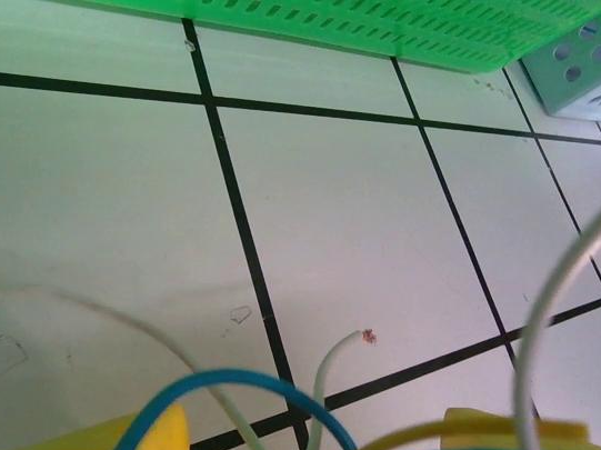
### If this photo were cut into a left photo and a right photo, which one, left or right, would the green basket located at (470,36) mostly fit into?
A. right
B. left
A

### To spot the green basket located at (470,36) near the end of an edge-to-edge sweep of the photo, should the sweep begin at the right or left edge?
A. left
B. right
A

